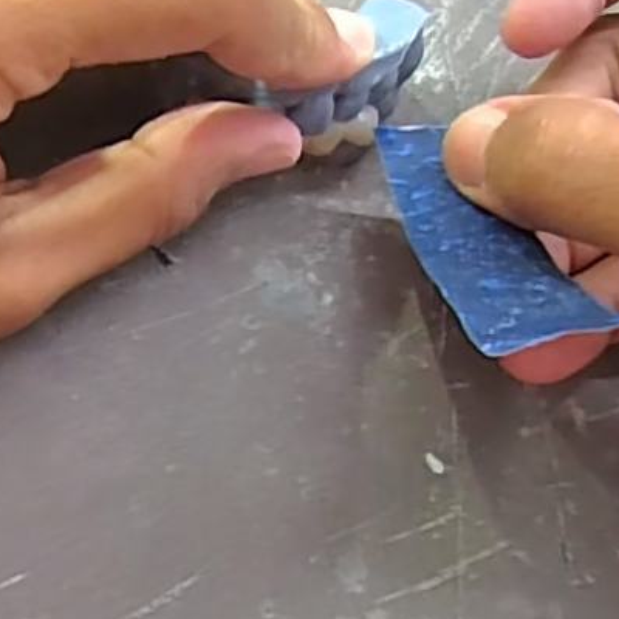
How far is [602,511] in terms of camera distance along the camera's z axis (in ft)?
0.57

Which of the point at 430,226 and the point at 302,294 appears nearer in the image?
the point at 430,226

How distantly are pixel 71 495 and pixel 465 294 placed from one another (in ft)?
0.25

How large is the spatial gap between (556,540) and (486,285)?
5.5 centimetres

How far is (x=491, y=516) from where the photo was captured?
17.1 cm

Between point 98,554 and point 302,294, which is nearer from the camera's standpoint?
point 98,554

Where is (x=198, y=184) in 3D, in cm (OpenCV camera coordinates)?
(-1.9, -2.1, 15.2)

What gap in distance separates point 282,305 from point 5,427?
57 millimetres

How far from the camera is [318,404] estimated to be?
173mm

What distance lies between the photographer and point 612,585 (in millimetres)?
170

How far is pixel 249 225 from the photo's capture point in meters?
0.18

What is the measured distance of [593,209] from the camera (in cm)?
13.5

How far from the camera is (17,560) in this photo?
6.16 inches

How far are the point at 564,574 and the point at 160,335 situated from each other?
3.29 inches

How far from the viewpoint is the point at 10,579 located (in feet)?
0.51

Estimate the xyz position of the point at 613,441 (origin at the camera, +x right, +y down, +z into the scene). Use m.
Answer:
(0.055, 0.024, 0.179)

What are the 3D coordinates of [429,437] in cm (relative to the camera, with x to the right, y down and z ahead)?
(2.2, 2.3, 17.3)

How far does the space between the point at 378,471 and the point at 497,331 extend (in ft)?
0.16

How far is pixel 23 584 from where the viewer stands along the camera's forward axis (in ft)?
0.51

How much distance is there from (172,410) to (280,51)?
0.07m
